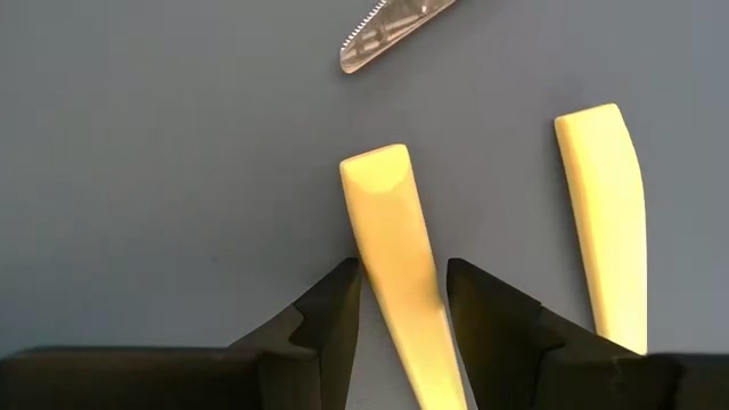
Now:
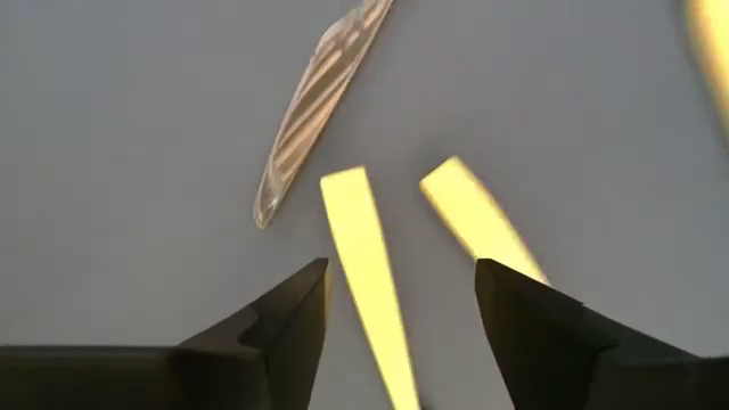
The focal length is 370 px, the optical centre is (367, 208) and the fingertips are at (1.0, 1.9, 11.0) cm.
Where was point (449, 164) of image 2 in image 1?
[604, 109]
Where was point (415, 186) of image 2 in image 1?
[550, 120]
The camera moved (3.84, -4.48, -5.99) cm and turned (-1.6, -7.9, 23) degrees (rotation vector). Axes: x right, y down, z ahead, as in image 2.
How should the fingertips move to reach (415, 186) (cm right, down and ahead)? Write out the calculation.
Same point in image 1: (550, 120)
Lens distortion: small
Corrected for the turn = (550, 120) rotated by (1.6, 7.9, -23) degrees = (562, 21)
Parallax in y = 21 - 186 = -165 px
Pixels from centre = 21 - 208 = -187 px
Depth = (focal length × move down - pixels from centre × move ahead) / parallax = (370 × (-4.48) - (-187) × (-5.99)) / (-165) = (-1657.6 - 1120.13) / (-165) = -2777.73 / (-165) = 16.8 cm
Right of the camera = (x - centre x) × depth / focal length = (415 - 367) × 16.8 / 370 = 2.2 cm
Down from the camera = (y - centre y) × depth / focal length = (186 - 208) × 16.8 / 370 = -1.0 cm
Offset = (right, down, depth) - fingertips = (2.2, -1.0, 16.8) - (1.0, 1.9, 11.0) = (1.2, -2.9, 5.8) cm
Between the fingers? no
